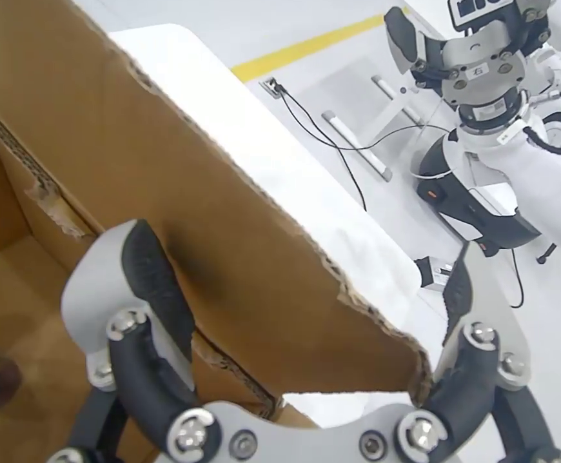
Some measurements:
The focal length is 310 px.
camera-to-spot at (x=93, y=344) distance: 0.080 m
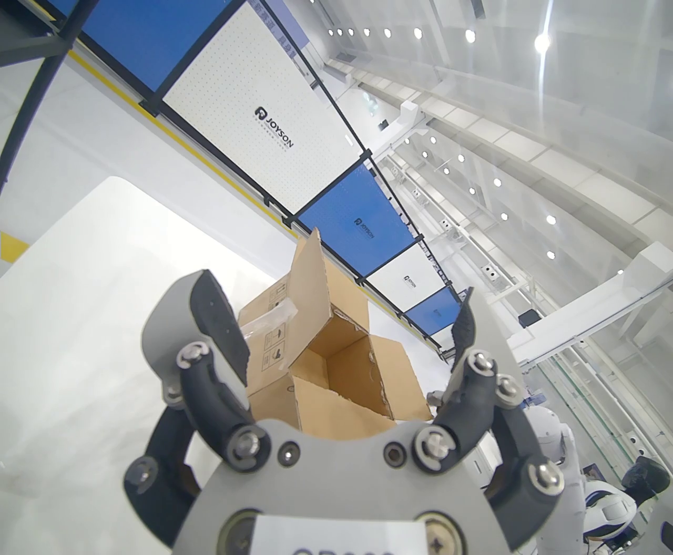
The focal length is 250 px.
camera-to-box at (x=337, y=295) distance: 0.642 m
